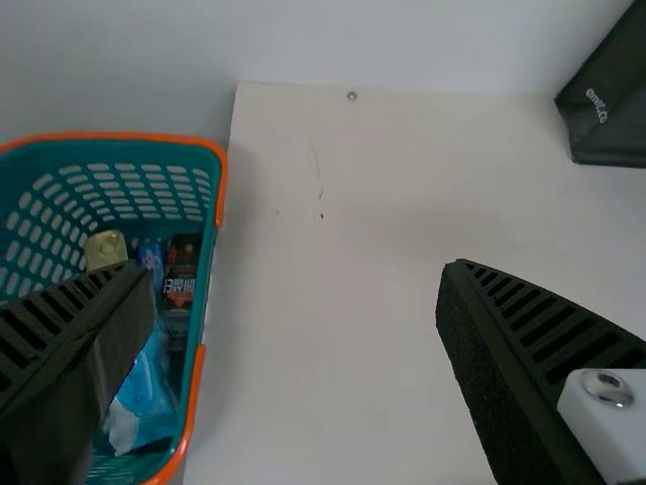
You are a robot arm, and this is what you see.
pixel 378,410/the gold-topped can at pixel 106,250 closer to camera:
pixel 378,410
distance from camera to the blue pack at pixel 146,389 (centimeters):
46.7
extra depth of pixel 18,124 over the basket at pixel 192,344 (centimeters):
28.1
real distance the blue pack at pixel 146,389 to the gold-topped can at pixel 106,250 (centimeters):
20.8
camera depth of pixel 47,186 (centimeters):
49.5
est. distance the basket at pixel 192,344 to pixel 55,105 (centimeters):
49.5
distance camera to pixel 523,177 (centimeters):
53.8
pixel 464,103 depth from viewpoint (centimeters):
58.8
